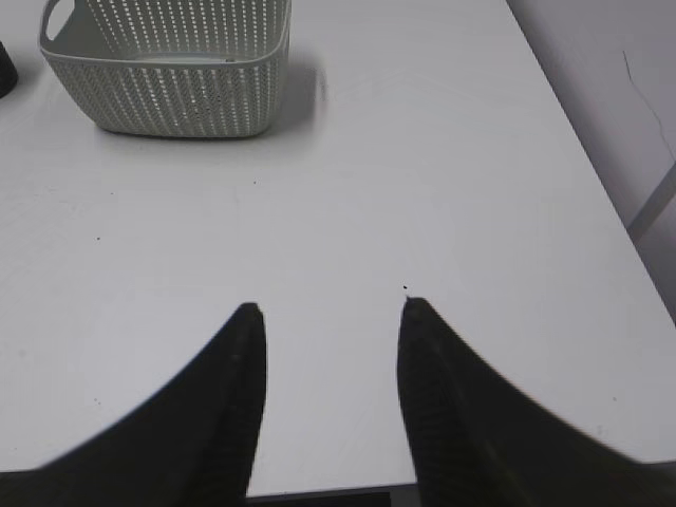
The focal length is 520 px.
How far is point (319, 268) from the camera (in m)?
0.397
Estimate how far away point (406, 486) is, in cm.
30.8
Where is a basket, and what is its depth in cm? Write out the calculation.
Location: (174, 68)
Edge pixels: (53, 69), (285, 69)
Size in the image = 285 - 53 = 232 px
Physical size ≈ 18.9 cm
Depth = focal length · physical size / size in the image = 520 · 18.9 / 232 = 42.4 cm
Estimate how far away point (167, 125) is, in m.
0.467
